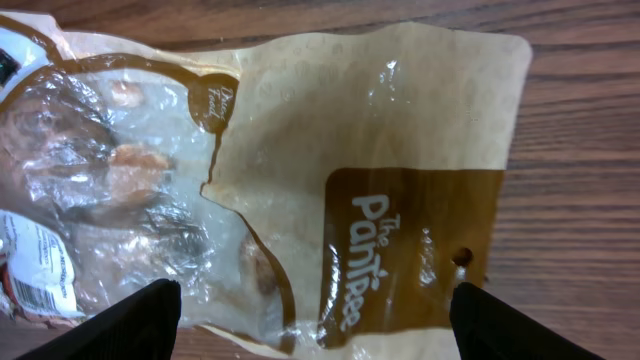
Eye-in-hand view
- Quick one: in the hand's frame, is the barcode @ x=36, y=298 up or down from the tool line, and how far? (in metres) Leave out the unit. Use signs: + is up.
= -0.037
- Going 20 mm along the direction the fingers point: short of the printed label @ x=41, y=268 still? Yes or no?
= yes
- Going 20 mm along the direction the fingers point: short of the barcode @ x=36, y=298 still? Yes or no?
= yes
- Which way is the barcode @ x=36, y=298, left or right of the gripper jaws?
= left
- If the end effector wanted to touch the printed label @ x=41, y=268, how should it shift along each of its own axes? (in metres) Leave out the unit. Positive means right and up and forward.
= (-0.119, -0.021, 0.037)
